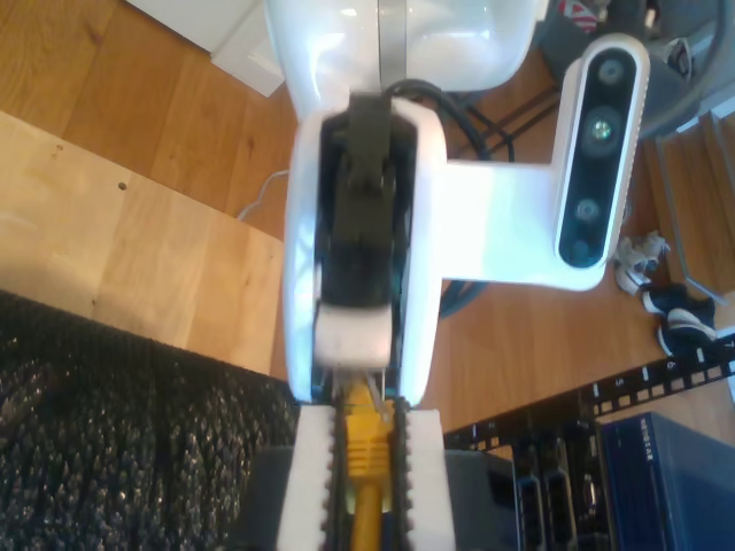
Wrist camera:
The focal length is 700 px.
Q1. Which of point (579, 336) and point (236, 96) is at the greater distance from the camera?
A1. Point (579, 336) is further.

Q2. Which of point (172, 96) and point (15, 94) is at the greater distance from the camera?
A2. Point (172, 96) is further.

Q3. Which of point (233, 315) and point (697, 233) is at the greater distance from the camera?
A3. Point (697, 233) is further.

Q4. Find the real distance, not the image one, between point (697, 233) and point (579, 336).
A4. That's roughly 1.13 m.

